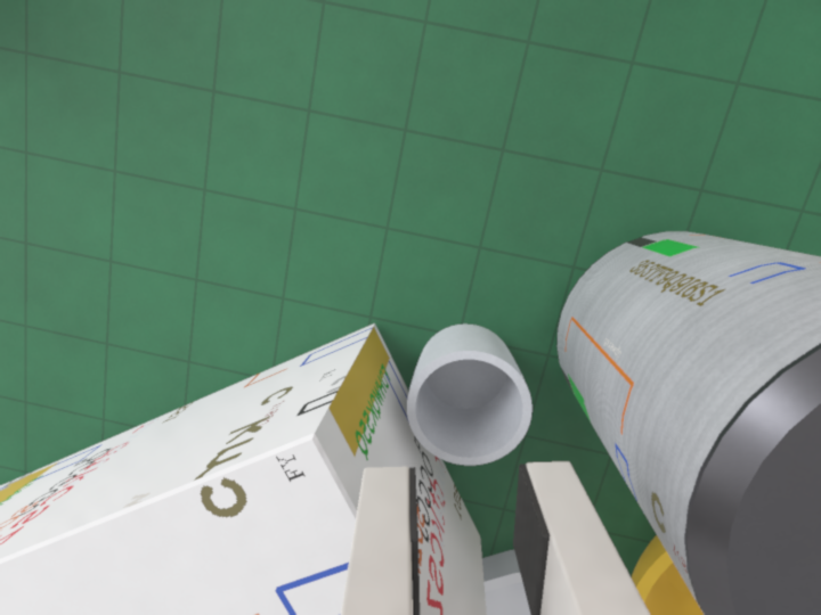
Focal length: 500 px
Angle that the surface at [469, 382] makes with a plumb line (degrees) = 90
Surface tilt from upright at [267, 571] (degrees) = 90
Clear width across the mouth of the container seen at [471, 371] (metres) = 0.033
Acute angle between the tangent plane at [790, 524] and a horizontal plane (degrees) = 0
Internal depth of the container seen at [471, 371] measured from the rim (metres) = 0.033
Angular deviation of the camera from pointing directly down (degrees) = 15
